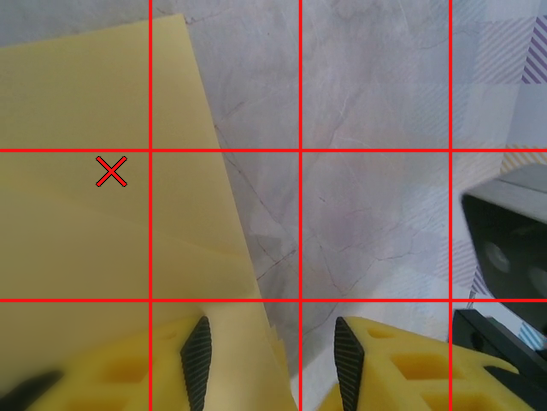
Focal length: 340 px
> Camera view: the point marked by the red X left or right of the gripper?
left
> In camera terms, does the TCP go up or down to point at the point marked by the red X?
up
